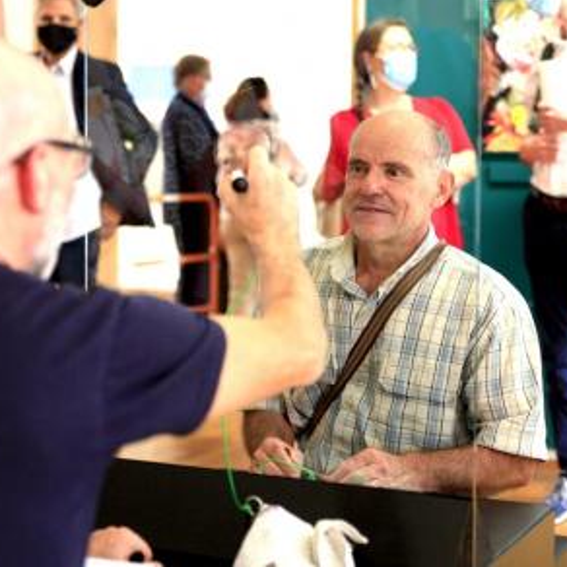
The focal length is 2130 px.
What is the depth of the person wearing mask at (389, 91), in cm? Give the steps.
Opposite edges: (378, 21), (462, 247)
Physical size ≈ 38.6 cm
Size in pixels = sqrt((462 - 378)^2 + (247 - 21)^2) = 241 px
Depth = focal length * physical size / size in pixels = 2130 * 38.6 / 241 = 341.2 cm
